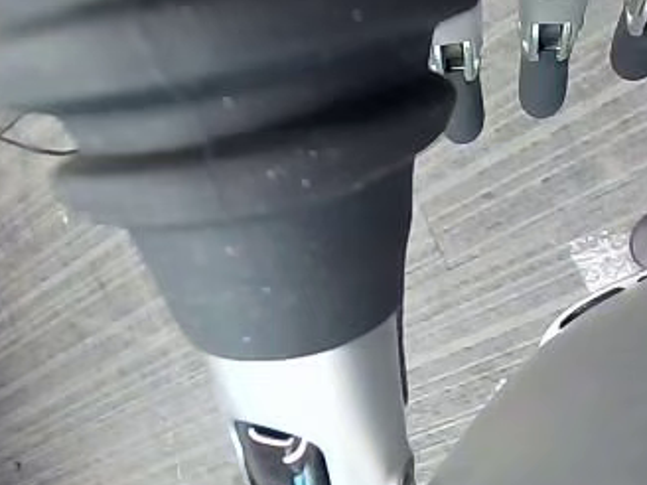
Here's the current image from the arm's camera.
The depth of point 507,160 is 61.8 centimeters.
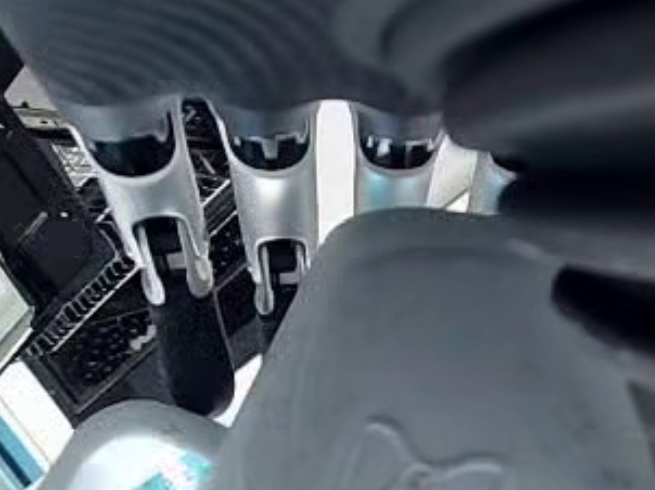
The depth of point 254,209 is 16.1 centimeters.
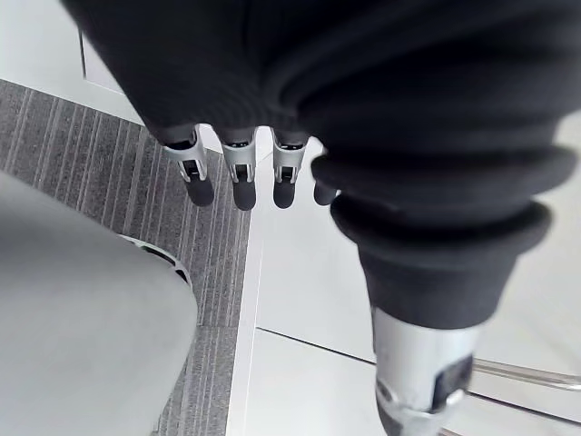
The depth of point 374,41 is 4.1 centimeters.
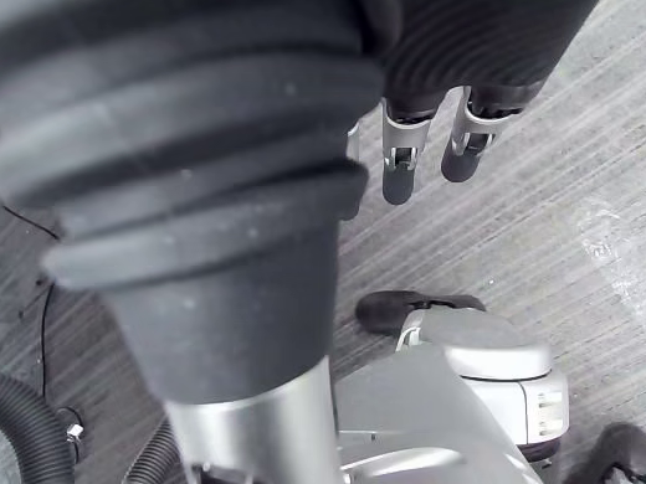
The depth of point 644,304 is 51.4 centimeters.
